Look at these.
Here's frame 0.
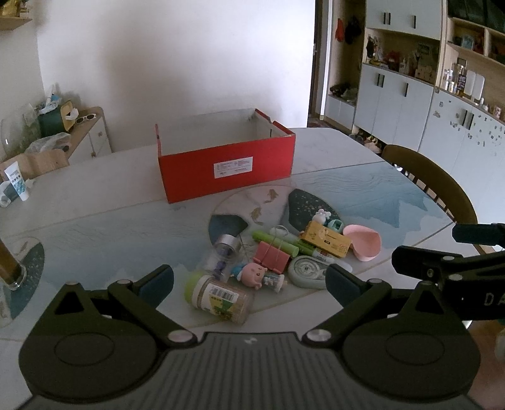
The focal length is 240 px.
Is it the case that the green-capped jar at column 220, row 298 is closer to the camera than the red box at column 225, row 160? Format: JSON {"value": true}
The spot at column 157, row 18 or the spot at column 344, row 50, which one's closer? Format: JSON {"value": "spot at column 157, row 18"}
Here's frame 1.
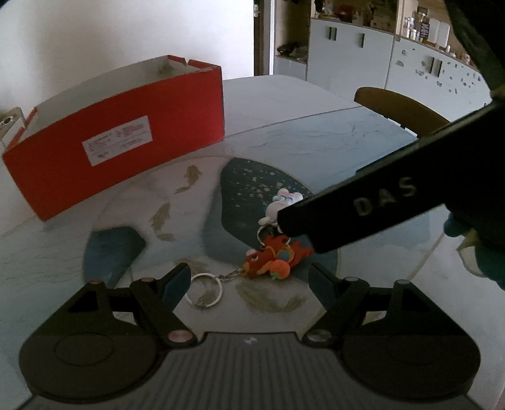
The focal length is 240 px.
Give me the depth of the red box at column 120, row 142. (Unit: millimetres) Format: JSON {"value_mm": 223}
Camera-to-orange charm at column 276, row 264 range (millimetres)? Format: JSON {"value_mm": 168}
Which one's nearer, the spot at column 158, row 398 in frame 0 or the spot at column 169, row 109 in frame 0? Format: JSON {"value": "spot at column 158, row 398 in frame 0"}
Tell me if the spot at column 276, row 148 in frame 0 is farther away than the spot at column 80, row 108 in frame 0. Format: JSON {"value": false}
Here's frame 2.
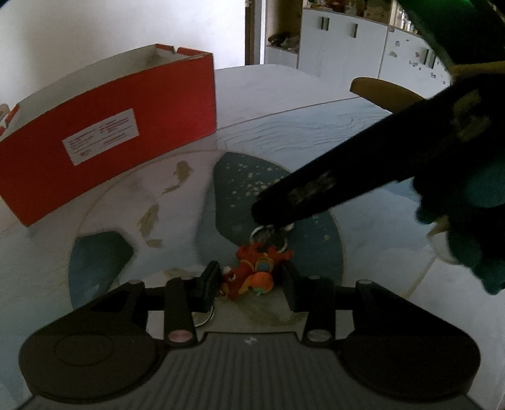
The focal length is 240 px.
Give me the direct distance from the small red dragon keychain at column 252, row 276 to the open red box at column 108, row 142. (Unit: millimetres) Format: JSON {"value_mm": 192}
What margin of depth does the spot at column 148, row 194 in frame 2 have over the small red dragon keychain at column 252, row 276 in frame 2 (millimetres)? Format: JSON {"value_mm": 79}
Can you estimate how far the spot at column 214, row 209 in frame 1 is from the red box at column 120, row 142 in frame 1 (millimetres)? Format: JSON {"value_mm": 130}
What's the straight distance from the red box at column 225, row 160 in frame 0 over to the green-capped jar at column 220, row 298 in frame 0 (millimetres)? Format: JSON {"value_mm": 262}
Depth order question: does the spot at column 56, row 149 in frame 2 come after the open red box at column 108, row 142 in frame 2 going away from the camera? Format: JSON {"value": false}
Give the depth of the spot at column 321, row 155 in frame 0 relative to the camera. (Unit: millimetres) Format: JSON {"value_mm": 611}
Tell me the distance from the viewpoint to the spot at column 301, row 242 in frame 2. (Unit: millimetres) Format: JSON {"value_mm": 182}
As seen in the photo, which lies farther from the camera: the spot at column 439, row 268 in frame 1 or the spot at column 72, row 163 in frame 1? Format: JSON {"value": "spot at column 72, row 163 in frame 1"}
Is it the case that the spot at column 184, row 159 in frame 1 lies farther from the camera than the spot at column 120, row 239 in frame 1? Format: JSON {"value": true}
